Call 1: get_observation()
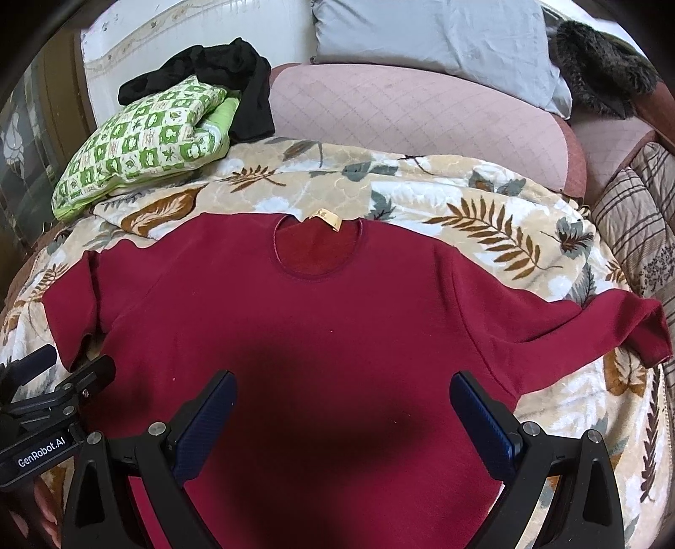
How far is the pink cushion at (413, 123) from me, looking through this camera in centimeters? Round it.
around 37 centimetres

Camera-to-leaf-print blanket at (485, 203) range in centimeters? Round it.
around 32 centimetres

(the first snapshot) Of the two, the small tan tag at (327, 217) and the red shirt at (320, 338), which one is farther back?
the small tan tag

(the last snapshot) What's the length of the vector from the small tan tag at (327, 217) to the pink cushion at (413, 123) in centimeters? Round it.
around 27 centimetres

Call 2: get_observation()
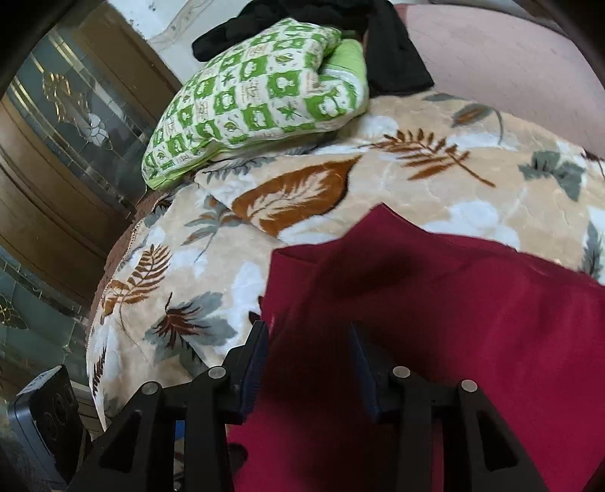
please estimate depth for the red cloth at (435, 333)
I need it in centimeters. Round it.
around 11 centimetres

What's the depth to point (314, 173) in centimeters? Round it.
around 26 centimetres

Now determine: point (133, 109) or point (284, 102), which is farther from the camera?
point (133, 109)

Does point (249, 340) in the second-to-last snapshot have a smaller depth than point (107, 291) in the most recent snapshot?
yep

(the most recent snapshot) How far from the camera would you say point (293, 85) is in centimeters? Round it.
around 21 centimetres

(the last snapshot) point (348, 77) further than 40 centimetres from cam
nope

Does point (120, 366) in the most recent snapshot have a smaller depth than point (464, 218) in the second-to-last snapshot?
yep

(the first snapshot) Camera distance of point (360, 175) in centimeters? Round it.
around 33 centimetres

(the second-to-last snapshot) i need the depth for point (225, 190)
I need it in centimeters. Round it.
around 34 centimetres

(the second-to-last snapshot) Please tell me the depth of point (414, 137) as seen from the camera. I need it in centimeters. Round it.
around 38 centimetres

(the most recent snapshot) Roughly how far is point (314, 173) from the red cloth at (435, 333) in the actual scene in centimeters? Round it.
around 22 centimetres

